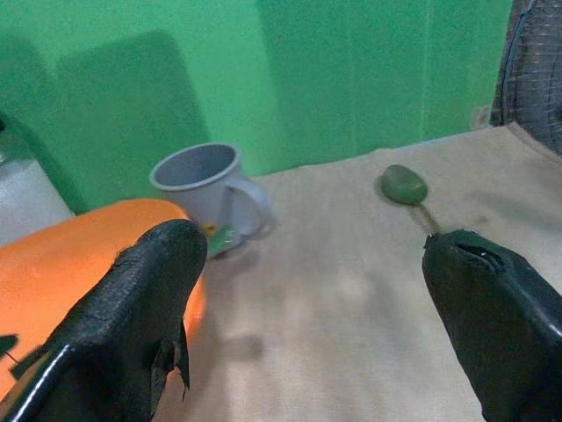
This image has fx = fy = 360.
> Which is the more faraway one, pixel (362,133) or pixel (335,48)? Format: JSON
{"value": "pixel (362,133)"}
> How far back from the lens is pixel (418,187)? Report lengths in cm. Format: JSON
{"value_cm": 33}
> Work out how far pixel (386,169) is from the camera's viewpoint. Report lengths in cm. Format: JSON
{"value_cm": 36}
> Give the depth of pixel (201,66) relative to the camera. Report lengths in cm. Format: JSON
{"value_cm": 34}
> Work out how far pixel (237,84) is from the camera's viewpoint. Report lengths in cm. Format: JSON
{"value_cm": 36}
